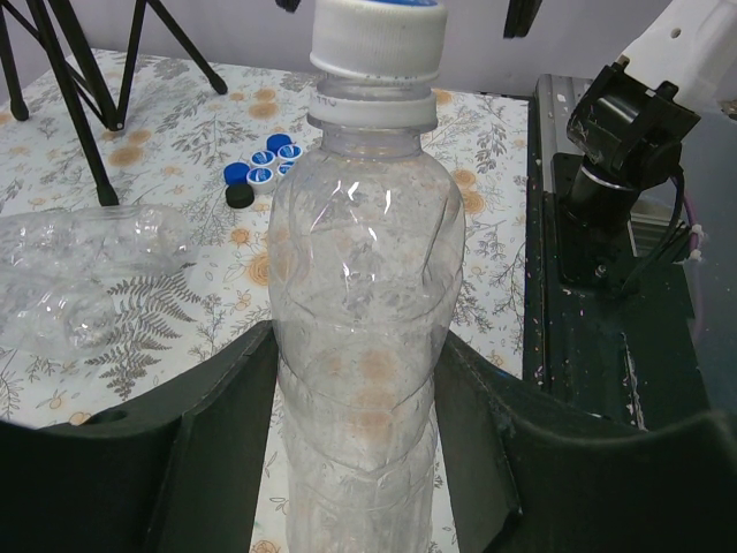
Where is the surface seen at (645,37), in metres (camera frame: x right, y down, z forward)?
(0.223, -0.190, 0.348)

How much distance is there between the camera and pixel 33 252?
1.382ft

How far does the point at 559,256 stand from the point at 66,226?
1.563 feet

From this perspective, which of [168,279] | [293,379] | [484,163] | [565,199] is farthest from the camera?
[484,163]

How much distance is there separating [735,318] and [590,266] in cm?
12.7

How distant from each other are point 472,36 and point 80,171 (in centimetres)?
54.0

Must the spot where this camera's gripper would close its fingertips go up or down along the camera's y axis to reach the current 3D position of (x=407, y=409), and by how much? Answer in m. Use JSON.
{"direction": "down", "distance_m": 0.019}

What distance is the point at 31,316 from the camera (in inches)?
15.29

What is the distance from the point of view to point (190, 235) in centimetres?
45.1

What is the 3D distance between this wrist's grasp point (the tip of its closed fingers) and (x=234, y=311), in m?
0.27

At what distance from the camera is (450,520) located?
29.4cm

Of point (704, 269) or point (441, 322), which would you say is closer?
point (441, 322)

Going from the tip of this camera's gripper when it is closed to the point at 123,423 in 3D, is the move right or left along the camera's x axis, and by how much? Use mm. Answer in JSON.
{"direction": "left", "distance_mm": 36}

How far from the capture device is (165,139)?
1.834 feet

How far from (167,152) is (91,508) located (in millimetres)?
559

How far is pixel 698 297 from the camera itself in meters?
0.41

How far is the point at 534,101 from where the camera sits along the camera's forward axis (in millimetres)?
634

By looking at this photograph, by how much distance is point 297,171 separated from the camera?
12.1 cm

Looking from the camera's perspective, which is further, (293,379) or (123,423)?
(293,379)

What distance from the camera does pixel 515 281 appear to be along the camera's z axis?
1.374 ft

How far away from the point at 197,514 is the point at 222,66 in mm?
728

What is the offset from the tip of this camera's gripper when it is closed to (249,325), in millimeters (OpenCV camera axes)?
(-93, 20, 239)

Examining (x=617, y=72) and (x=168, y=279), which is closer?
(x=617, y=72)

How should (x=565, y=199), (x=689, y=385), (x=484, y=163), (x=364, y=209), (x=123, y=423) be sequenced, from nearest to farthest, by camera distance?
(x=123, y=423), (x=364, y=209), (x=689, y=385), (x=565, y=199), (x=484, y=163)

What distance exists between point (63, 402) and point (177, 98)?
0.45m

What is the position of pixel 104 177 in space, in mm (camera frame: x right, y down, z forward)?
(-262, -105, 460)

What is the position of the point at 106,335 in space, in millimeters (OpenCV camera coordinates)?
(-208, 45, 369)
